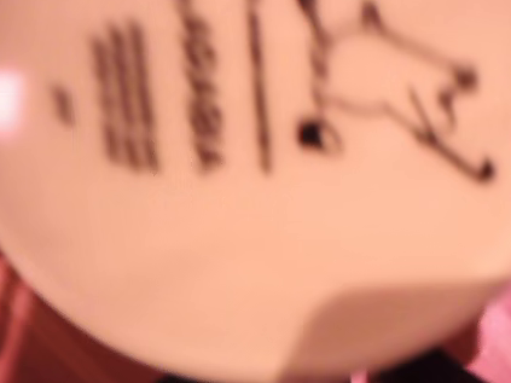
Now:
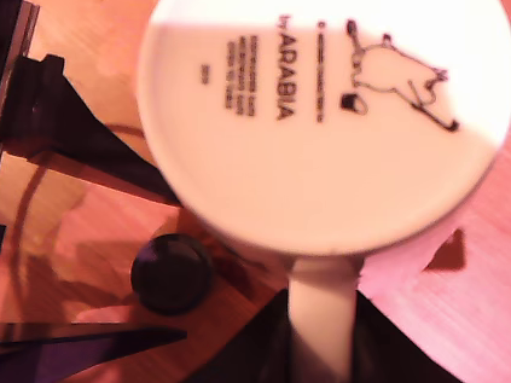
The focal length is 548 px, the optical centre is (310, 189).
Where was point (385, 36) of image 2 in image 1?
moved
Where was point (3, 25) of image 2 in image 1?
moved
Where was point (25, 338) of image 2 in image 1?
moved
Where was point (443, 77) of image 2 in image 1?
moved
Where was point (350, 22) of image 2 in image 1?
moved
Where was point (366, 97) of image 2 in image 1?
moved
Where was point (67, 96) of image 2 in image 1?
moved
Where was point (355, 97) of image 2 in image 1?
moved
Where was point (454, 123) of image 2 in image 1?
moved
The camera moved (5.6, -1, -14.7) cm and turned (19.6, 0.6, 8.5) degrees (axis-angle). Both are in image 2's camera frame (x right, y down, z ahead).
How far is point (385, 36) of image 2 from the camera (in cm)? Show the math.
Same point in image 1: it moved, so can't triangulate
Estimated depth ≈ 9.5 cm
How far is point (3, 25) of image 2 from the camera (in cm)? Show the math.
Same point in image 1: it moved, so can't triangulate
Estimated depth ≈ 19.7 cm
